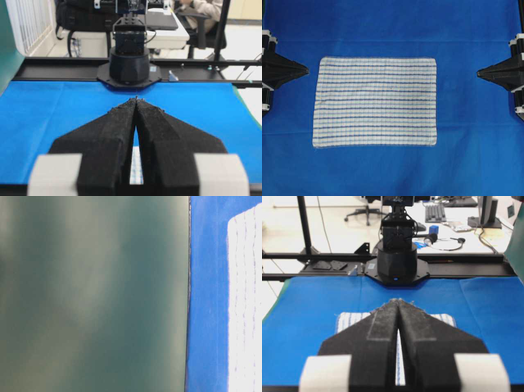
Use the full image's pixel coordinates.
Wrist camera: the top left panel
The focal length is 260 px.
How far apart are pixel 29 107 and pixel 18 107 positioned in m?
0.028

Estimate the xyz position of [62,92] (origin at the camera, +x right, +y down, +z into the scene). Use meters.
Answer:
(-0.188, -0.010, 0.772)

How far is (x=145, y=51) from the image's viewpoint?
2.509ft

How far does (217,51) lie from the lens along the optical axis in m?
0.959

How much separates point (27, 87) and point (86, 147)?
78.1 cm

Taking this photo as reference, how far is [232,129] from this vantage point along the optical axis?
62.6 centimetres

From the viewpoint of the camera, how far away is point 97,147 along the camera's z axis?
76mm

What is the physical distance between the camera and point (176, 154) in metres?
0.074

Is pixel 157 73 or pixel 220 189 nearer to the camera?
pixel 220 189

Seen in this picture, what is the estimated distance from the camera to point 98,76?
0.829 meters

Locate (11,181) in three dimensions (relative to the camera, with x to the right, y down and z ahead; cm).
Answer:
(-21.2, 15.8, 47.6)

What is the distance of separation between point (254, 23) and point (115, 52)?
3.932m

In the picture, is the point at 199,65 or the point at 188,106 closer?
the point at 188,106

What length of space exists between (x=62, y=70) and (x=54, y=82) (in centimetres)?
9.9

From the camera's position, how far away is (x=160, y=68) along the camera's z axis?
937 mm

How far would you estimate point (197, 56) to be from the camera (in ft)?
7.702

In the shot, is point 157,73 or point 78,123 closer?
point 78,123

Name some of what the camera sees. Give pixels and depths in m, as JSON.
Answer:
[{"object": "blue bench covering", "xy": [49, 115], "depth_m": 0.669}]
